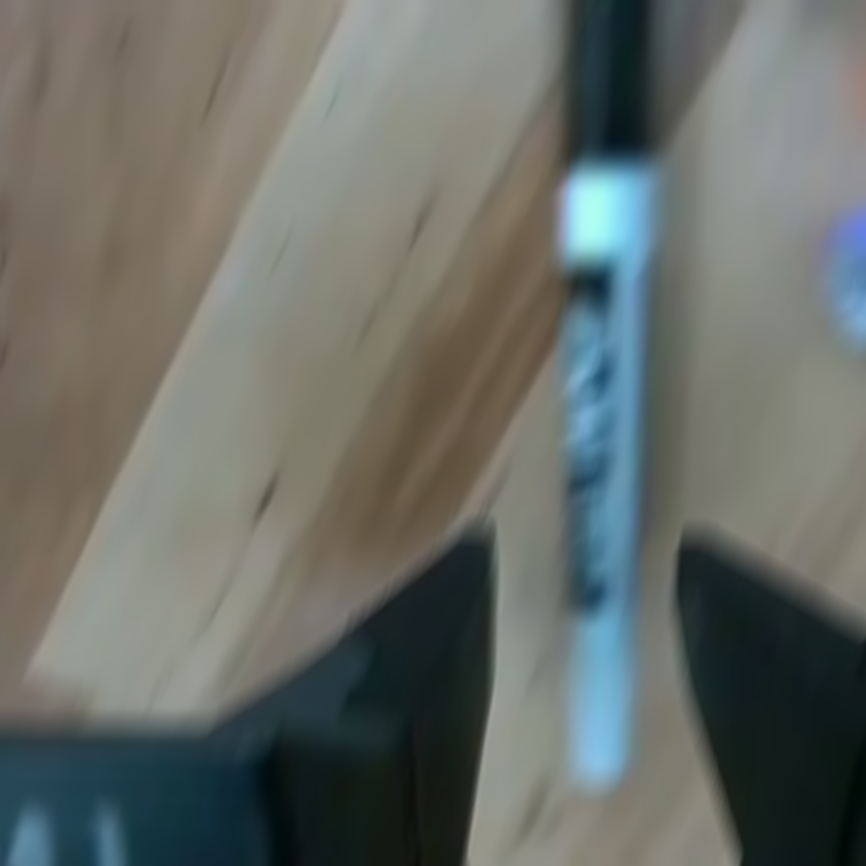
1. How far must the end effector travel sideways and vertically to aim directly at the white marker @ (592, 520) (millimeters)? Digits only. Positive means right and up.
(-1, 8)
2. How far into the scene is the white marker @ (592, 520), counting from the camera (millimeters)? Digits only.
109
